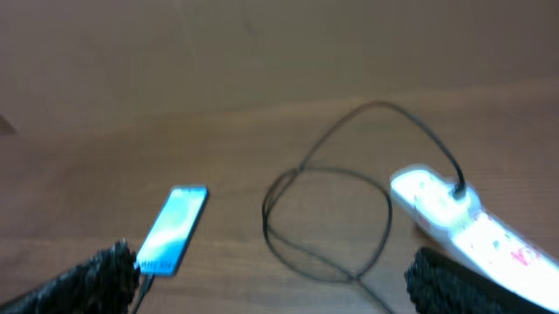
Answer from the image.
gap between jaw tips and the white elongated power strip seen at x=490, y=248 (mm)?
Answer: 325 mm from the fingertips.
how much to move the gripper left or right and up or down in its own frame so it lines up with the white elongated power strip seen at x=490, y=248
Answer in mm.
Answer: The gripper should go 234 mm to the right and 150 mm down.
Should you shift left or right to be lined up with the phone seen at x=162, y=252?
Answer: Confirmed: left.
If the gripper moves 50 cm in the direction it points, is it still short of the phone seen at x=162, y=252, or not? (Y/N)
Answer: N.
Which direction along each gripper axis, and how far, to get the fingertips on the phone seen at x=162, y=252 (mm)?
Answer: Using the gripper's own axes, the move from the fingertips to the phone seen at x=162, y=252 is 171 mm to the left, 231 mm down and 247 mm forward.
